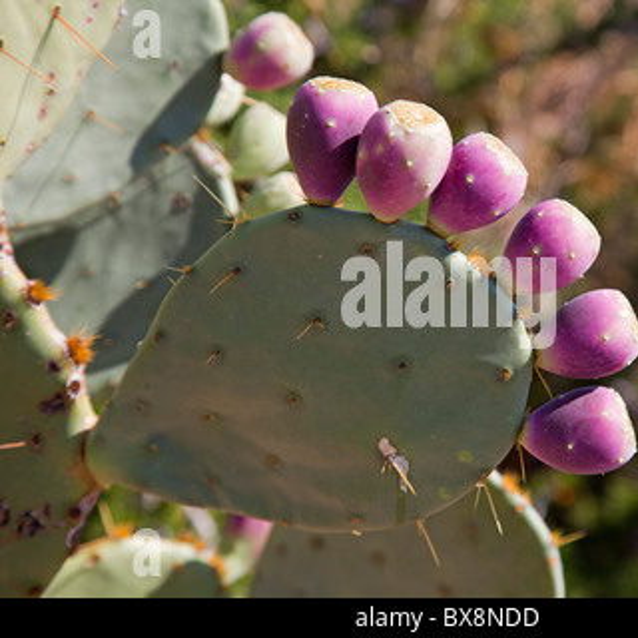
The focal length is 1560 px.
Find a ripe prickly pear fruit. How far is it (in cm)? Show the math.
Location: (327, 134)
Edges: (316, 202), (337, 78)
Span in pixels = √((337 - 316)² + (202 - 78)²) = 126 px
Actual span ≈ 5.9 cm
Depth = focal length × actual span / span in pixels = 1560 × 5.9 / 126 = 73.0 cm
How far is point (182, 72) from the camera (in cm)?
96.5
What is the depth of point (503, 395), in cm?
77.0
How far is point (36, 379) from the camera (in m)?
0.817
